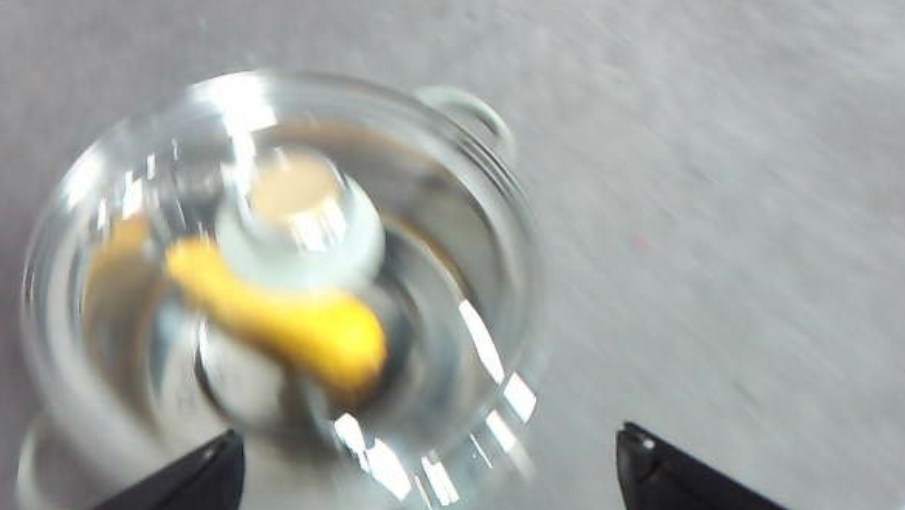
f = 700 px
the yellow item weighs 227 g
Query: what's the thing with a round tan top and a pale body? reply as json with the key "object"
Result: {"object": "small pale container-like thing with a tan top"}
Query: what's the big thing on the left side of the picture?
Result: a shiny metal pot or bowl
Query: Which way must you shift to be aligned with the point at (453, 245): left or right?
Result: right
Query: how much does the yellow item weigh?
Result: 227 g
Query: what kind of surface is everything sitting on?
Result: it's a plain grey surface.
